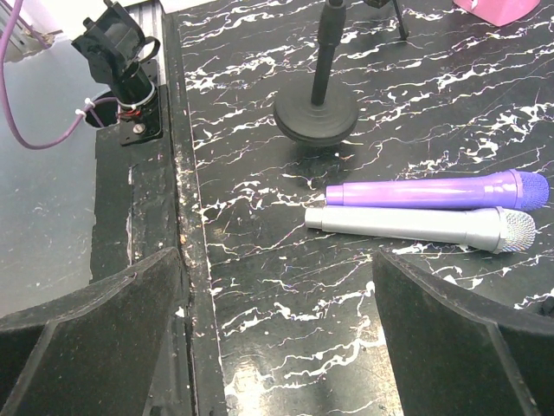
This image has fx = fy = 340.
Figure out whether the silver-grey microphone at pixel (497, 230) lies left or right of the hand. Right.
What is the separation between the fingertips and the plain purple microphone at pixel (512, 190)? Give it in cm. 32.7 cm.
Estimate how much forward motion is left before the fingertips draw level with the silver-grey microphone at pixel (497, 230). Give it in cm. 12.3 cm.
